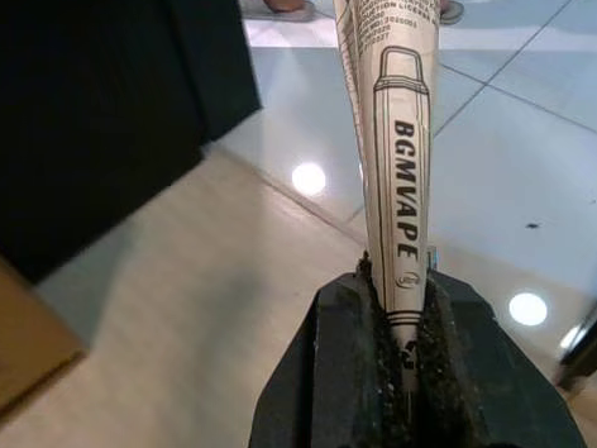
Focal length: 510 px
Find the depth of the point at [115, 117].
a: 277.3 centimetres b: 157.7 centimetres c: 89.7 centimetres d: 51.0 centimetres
c
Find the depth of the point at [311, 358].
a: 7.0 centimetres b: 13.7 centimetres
a
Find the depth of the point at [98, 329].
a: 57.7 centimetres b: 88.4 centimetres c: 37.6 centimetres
b
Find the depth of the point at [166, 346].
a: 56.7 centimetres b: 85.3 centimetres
b
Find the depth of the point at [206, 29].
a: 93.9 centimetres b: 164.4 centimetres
a
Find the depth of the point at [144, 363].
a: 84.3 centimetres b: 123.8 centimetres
a
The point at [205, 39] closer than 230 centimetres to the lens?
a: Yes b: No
a
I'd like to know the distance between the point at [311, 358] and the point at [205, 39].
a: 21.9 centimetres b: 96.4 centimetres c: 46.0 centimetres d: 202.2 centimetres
b
